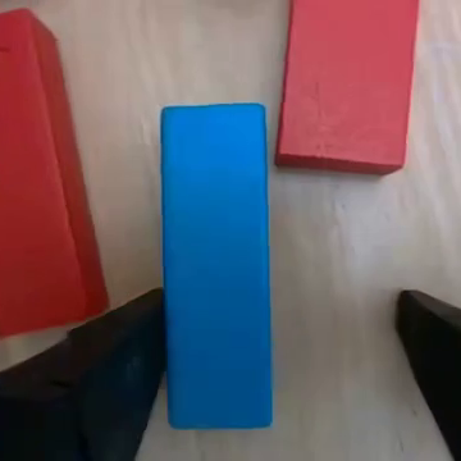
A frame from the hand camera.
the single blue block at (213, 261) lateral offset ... 2 cm to the left
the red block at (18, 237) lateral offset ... 6 cm to the left
